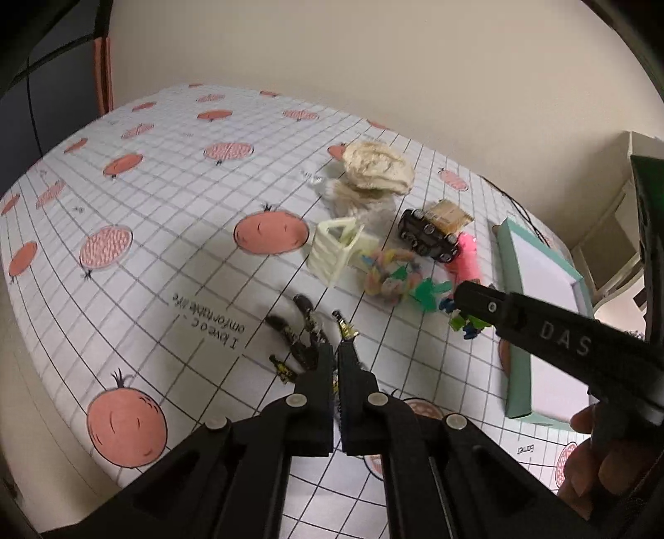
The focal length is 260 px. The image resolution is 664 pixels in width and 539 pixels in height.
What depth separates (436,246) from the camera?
0.237 metres

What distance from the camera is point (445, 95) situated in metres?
0.412

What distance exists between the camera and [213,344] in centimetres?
16.3

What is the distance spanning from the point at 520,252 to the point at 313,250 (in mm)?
337

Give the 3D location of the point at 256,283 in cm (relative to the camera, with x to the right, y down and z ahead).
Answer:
(-5.9, -0.1, 19.8)

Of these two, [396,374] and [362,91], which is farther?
[362,91]

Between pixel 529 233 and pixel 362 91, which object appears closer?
pixel 529 233

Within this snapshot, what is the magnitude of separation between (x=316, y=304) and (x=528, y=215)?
0.489 m

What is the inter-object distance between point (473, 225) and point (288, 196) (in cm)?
26.4

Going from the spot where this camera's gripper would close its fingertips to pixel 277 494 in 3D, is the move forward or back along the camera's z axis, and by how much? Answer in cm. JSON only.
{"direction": "back", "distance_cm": 8.7}

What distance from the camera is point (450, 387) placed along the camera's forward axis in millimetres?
181

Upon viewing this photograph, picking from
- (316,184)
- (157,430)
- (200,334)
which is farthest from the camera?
(316,184)

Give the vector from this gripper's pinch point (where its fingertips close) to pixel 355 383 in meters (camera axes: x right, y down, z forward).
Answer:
(0.009, 0.001, -0.042)

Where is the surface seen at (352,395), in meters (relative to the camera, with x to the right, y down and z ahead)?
(0.008, 0.038, 0.083)

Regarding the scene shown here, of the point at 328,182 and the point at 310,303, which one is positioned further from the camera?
the point at 328,182

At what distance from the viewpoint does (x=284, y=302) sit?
0.636ft

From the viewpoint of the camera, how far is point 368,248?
8.03 inches

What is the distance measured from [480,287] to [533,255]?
0.320 m

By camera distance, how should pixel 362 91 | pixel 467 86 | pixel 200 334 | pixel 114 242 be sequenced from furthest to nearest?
pixel 362 91 → pixel 467 86 → pixel 114 242 → pixel 200 334

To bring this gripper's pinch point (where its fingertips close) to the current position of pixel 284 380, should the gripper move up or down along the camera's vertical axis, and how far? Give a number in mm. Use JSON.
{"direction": "down", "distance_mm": 29}

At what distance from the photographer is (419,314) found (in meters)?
0.216

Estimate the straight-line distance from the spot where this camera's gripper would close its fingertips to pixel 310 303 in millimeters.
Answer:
72

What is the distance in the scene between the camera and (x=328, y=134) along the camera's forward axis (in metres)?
0.387

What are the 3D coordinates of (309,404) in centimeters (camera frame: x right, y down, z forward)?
(-0.7, 3.9, 7.8)

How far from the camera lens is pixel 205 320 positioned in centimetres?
17.1

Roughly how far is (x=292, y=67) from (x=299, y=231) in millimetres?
579
